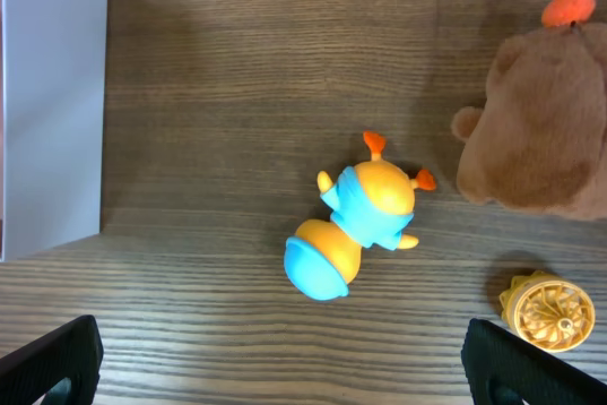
Prompt: If you sort the blue-orange toy located at column 370, row 199 and the brown plush toy located at column 555, row 161 by negative x ascending, which is at index 0, the brown plush toy located at column 555, row 161 or the blue-orange toy located at column 370, row 199?
Response: the brown plush toy

Prompt: If the blue-orange toy located at column 370, row 199 tows the brown plush toy located at column 555, row 161 behind it, which way is the pair heading in the image, right or left?
Response: left

